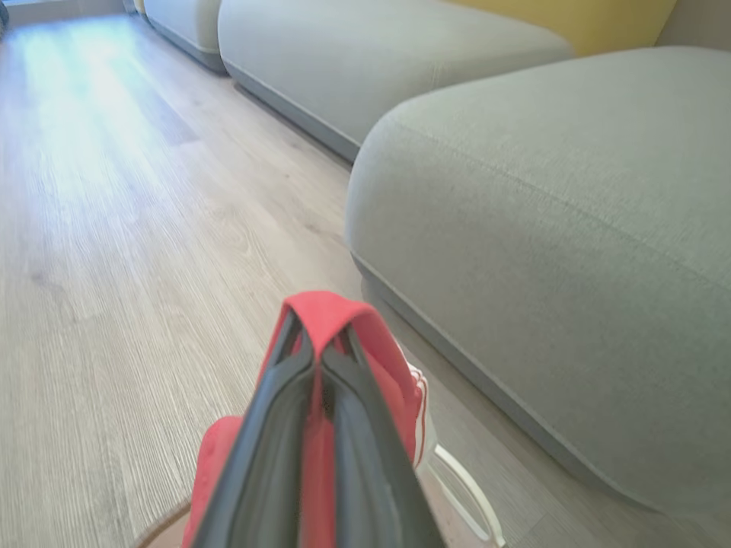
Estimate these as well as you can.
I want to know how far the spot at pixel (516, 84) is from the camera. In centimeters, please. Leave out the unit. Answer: 53.7
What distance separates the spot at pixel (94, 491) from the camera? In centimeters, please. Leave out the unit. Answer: 43.1
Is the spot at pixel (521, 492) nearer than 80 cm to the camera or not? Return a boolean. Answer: true
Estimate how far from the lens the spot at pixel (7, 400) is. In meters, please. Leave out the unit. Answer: 0.490
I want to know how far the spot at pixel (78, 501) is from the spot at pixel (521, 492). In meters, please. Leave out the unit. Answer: 0.556
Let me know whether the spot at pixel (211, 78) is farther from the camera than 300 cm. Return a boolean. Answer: false
